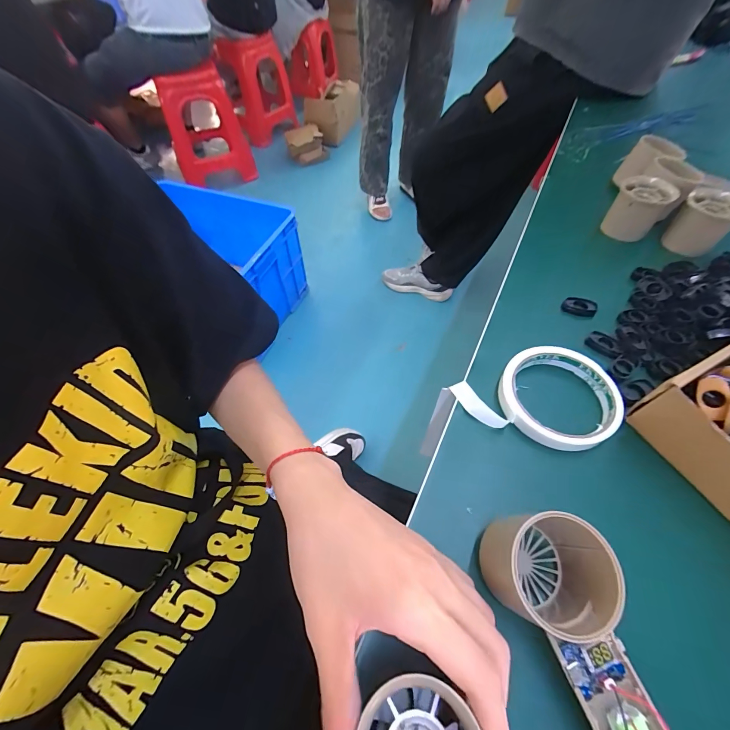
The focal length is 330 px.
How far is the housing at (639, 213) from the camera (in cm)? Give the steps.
Edges: (656, 177), (623, 242)
True size ≈ 8.8 cm
Apparent size = √((656 − 623)² + (242 − 177)²) = 73 px
Distance from the camera = focal length × true size / apparent size = 330 × 8.8 / 73 = 39.8 cm
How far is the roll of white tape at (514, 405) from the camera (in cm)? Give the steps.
Edges: (457, 383), (609, 438)
True size ≈ 13.6 cm
Apparent size = √((609 − 457)² + (438 − 383)²) = 162 px
Distance from the camera = focal length × true size / apparent size = 330 × 13.6 / 162 = 27.7 cm
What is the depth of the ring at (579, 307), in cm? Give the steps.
Edges: (561, 303), (597, 311)
True size ≈ 3.9 cm
Apparent size = √((597 − 561)² + (311 − 303)²) = 37 px
Distance from the camera = focal length × true size / apparent size = 330 × 3.9 / 37 = 34.8 cm
